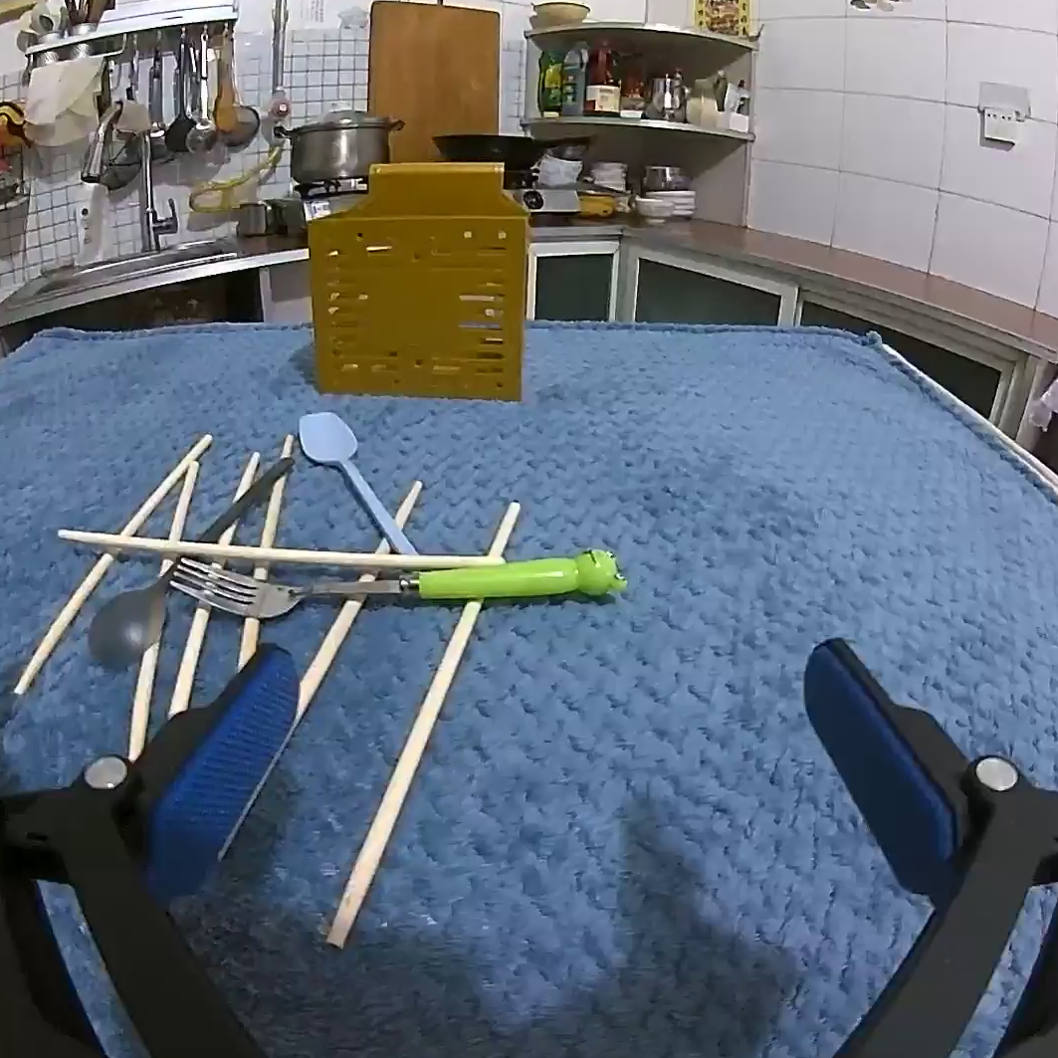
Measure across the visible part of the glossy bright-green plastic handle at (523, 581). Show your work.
Physical size ≈ 7.9 cm
Edges: (420, 595), (618, 570)
Size in pixels = sqrt((618 - 420)^2 + (595 - 570)^2) = 200 px
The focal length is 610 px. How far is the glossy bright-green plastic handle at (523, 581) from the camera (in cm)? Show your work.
Distance = focal length * physical size / size in pixels = 610 * 7.9 / 200 = 24.1 cm
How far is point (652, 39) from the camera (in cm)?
157.5
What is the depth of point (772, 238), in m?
1.60
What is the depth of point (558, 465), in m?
0.35
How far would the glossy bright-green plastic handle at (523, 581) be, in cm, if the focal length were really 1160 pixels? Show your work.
Distance = focal length * physical size / size in pixels = 1160 * 7.9 / 200 = 45.8 cm
